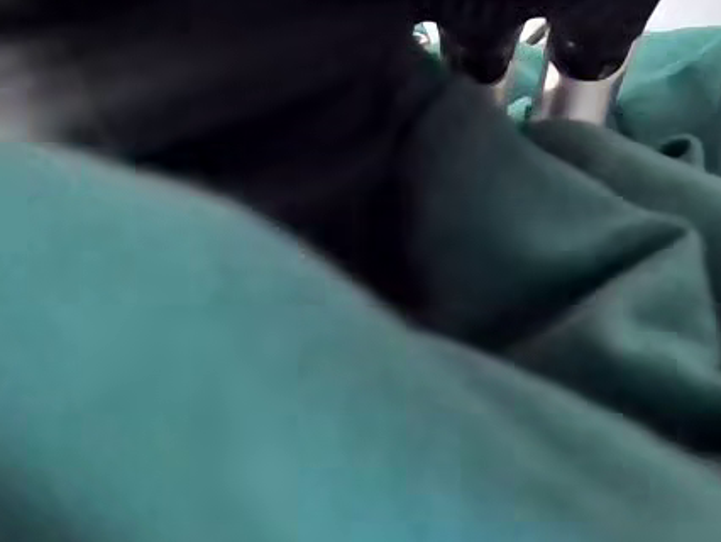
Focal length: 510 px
measured depth of the surface at (363, 33): 6.6 centimeters
measured depth of the surface at (109, 420): 6.2 centimeters
measured depth of the surface at (508, 4): 7.0 centimeters
measured depth of the surface at (523, 492): 4.4 centimeters
measured depth of the surface at (112, 132): 6.5 centimeters
